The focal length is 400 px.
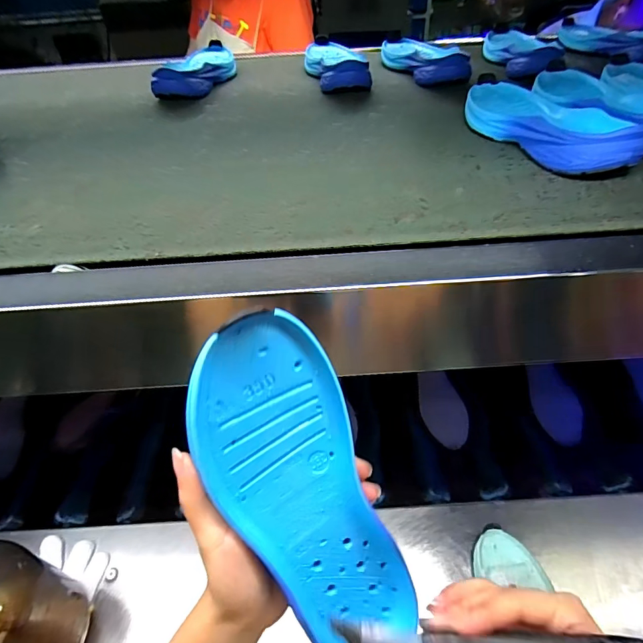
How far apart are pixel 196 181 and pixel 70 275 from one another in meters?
0.164

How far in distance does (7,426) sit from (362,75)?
80.4cm

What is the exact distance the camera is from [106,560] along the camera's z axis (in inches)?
20.85

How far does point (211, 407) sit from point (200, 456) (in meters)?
0.028

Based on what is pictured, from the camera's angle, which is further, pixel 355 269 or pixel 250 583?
pixel 355 269

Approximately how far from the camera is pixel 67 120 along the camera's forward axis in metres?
0.577

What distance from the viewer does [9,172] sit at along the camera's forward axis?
1.530 ft

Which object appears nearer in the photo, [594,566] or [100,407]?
[594,566]

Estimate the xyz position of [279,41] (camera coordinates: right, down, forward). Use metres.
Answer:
(-0.111, -0.736, 1.063)

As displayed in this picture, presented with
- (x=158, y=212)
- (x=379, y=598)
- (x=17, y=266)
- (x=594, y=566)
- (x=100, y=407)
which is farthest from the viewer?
(x=100, y=407)

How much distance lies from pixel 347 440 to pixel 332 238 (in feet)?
0.529

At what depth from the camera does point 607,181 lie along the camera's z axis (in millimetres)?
376

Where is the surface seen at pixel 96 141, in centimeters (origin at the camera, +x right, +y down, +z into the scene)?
(-28.7, -22.9, 51.4)

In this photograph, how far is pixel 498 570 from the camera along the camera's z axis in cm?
48.5

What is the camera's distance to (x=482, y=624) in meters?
0.223

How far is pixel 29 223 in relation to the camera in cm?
37.0

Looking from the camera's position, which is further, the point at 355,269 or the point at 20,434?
the point at 20,434

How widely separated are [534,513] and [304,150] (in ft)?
1.823

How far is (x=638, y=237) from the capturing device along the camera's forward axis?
301mm

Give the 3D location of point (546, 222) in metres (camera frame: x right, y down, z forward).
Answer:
(0.182, -0.080, 0.327)

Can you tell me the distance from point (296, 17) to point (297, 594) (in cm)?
124.0

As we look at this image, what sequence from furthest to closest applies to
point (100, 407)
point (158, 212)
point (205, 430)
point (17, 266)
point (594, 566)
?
point (100, 407), point (594, 566), point (158, 212), point (17, 266), point (205, 430)

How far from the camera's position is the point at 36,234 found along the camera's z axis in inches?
14.06
